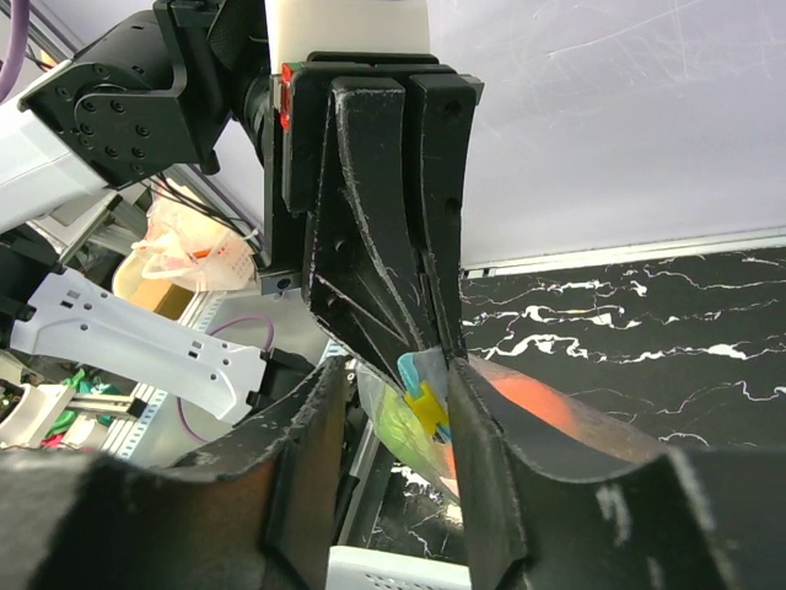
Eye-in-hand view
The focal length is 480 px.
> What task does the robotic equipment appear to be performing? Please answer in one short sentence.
Two grippers appear to be handling a clear plastic bag, possibly to open or close it.
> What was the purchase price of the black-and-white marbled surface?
The photo cannot show its price.
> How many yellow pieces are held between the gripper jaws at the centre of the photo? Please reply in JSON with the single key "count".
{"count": 1}
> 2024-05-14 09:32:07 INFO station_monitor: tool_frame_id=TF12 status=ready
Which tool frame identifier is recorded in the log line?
TF12
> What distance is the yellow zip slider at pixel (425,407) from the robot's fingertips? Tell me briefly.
Roughly 2.9 cm.
